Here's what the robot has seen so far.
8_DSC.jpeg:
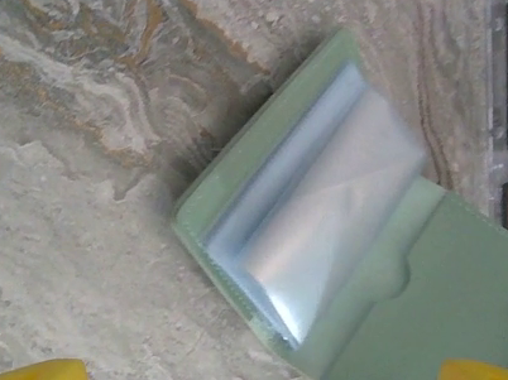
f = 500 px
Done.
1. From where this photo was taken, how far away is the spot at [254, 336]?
18.8cm
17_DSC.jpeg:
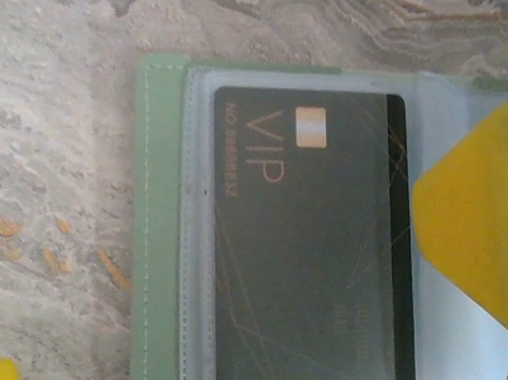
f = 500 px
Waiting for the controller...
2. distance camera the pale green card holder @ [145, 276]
12.9cm
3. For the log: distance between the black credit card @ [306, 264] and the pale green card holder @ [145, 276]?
4.2cm
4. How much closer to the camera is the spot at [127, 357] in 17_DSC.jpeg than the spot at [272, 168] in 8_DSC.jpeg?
3.7cm
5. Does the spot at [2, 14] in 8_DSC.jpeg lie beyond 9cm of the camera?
yes
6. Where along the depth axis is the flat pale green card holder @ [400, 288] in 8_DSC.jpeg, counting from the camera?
19.1cm
